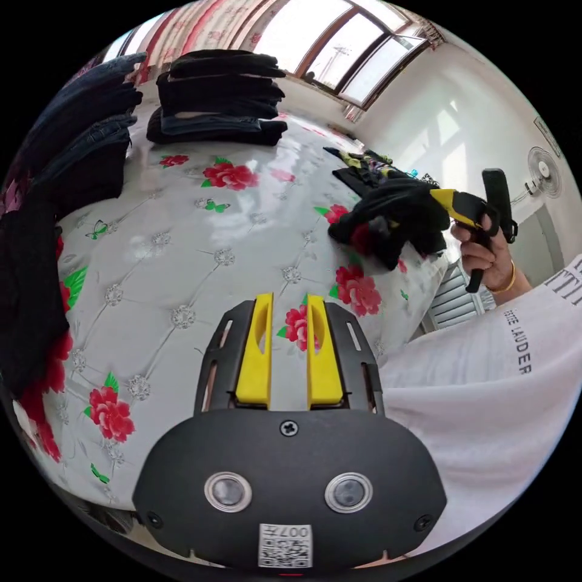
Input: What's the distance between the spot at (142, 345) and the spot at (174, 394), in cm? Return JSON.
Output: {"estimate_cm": 9}
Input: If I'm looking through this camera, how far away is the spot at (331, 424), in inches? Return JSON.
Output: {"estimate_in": 2}
